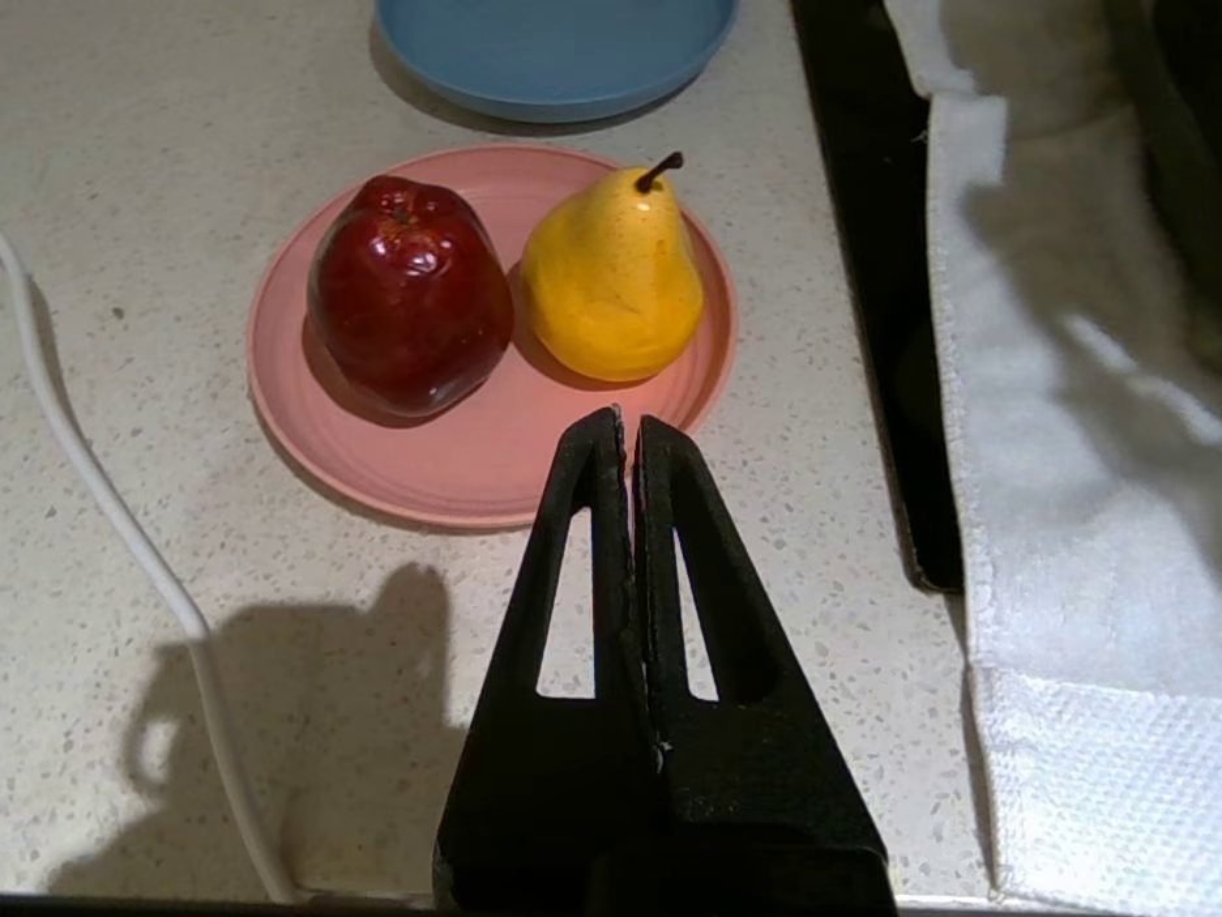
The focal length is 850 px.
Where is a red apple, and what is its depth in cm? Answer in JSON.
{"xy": [407, 289], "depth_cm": 28.0}
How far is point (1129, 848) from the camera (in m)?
0.250
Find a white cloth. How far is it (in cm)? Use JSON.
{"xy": [1162, 485], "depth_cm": 30.3}
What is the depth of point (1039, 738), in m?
0.267
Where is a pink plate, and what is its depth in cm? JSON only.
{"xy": [448, 472], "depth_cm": 33.0}
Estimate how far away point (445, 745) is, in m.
0.280
